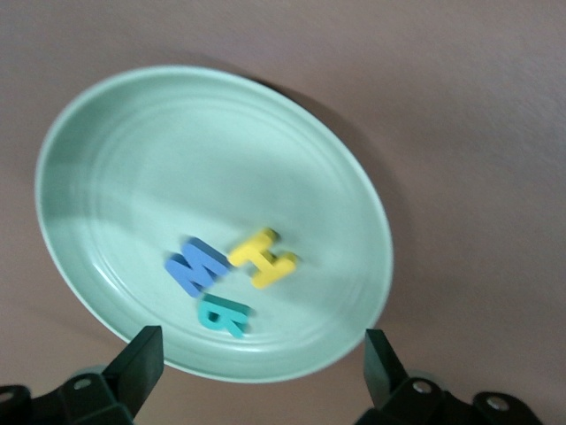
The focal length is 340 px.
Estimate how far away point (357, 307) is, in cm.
19.5
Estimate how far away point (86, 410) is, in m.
0.093
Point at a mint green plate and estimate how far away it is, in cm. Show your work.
Location: (164, 155)
Opposite edges: (49, 132), (379, 314)
Span in the image = sqrt((379 - 49)^2 + (314 - 132)^2) = 377 px
Real span: about 19.2 cm
Distance = focal length * real span / span in the image = 340 * 19.2 / 377 = 17.3 cm
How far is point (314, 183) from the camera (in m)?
0.180
